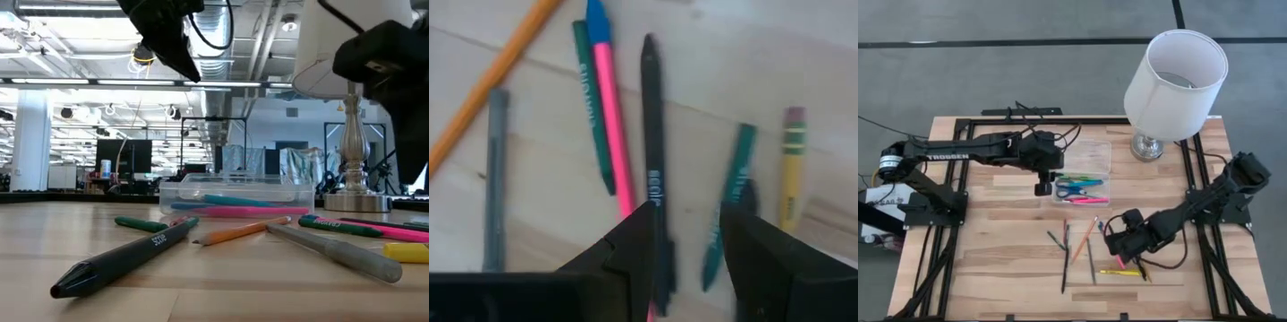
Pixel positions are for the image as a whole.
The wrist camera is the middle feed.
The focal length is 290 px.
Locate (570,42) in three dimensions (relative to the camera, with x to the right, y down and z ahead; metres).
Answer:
(-0.037, -0.061, 0.152)

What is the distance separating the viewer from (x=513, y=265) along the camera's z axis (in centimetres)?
19.0

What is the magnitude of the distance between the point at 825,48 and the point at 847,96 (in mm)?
23

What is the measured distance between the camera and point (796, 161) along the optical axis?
12.8cm

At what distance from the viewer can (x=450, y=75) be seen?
0.178 meters

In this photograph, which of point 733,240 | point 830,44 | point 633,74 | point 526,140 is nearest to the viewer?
point 733,240

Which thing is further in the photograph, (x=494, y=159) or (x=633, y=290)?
(x=494, y=159)

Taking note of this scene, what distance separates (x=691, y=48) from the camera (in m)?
0.135

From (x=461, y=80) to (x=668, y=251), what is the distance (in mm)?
154

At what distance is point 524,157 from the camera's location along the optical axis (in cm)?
17.3

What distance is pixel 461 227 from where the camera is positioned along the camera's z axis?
0.197 meters

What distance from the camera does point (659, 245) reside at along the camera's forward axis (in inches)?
5.98

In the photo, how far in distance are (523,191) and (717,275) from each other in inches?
4.80

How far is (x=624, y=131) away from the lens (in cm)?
15.1

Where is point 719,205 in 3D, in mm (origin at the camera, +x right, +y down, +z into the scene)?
(38, 22, 144)

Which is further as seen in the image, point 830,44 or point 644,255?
point 830,44

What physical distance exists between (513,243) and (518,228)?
12 millimetres
